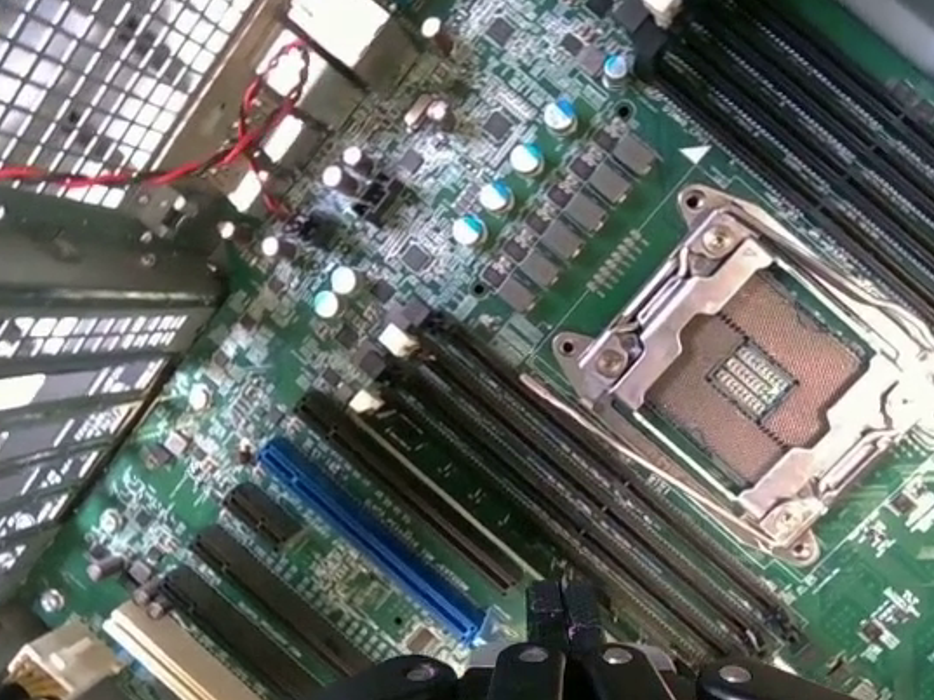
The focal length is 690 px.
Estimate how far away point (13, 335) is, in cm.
15.3
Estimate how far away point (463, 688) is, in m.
0.107
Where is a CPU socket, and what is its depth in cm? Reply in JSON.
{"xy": [755, 370], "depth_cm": 20.1}
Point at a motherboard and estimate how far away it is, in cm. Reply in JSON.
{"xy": [677, 317], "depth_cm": 19.4}
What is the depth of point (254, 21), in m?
0.175
